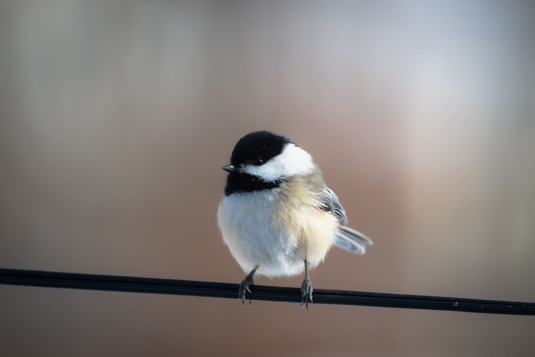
Query: How far into the scene is point 258,234, counting from the camera? [m] Just the number.
Result: 0.149
Query: How far does the bird lie from the point of view of this shot? [m] Just the number.
Result: 0.147
Query: For this image, determine the depth of point 356,298. [m] Just the number.
Result: 0.117
Query: Checking: how far is point 314,249 from my camera right now? [m] Just the number.
Result: 0.156
Query: Find the depth of point 288,245. [m] Just the number.
Result: 0.151
Query: Next, the distance between the bird seen at 280,212 and point 288,245. [m] Just the number.
Result: 0.015
